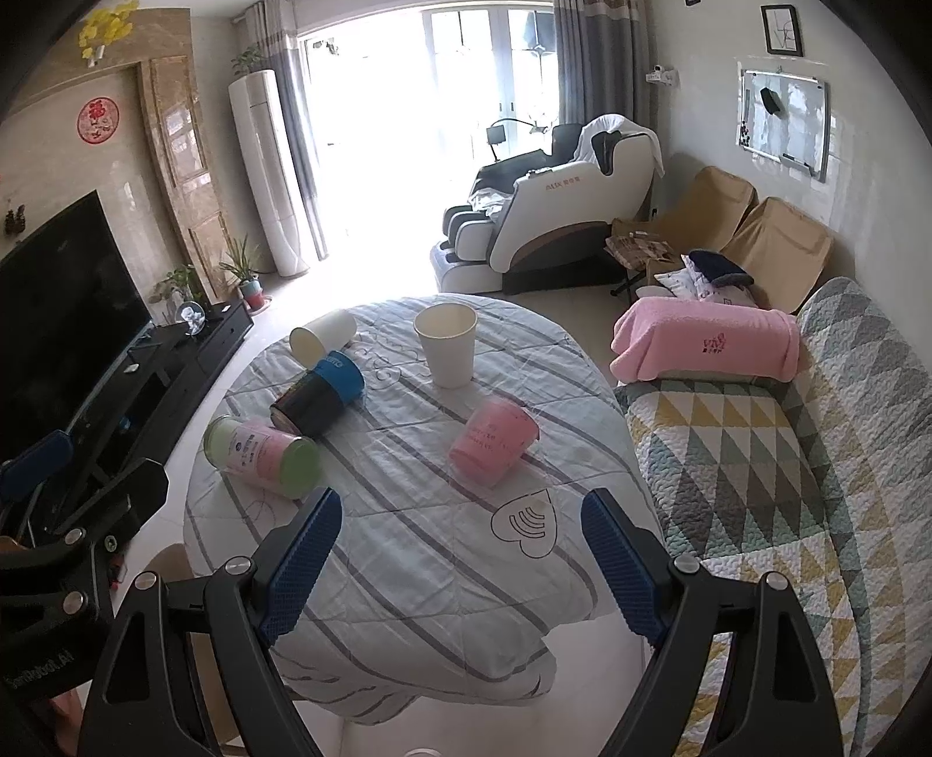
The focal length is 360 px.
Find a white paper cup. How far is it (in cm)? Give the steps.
Position in the image: (435, 326)
Edge pixels: (445, 303), (445, 388)
Span in the image = 388 - 303 = 85 px
Real span ≈ 10.4 cm
Depth = focal length * real span / span in the image = 360 * 10.4 / 85 = 44.0 cm
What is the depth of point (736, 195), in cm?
110.0
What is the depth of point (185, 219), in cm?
149.9
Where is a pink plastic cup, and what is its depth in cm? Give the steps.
Position in the image: (500, 432)
Edge pixels: (461, 473), (521, 409)
Span in the image = sqrt((521 - 461)^2 + (473 - 409)^2) = 88 px
Real span ≈ 8.4 cm
Depth = focal length * real span / span in the image = 360 * 8.4 / 88 = 34.4 cm
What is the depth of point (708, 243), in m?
1.32
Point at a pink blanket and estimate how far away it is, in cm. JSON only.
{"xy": [662, 335], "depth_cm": 78.1}
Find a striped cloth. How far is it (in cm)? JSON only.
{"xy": [429, 600], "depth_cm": 26.4}
